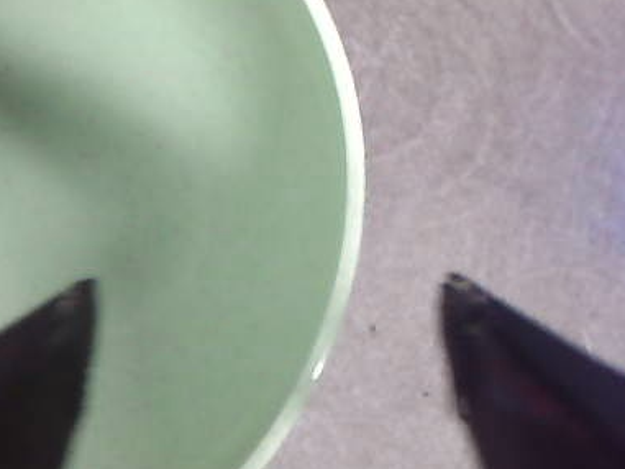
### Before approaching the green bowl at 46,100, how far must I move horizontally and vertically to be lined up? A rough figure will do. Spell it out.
Sixty-seven millimetres left, seven millimetres up

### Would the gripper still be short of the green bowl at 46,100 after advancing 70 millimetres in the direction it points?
Yes

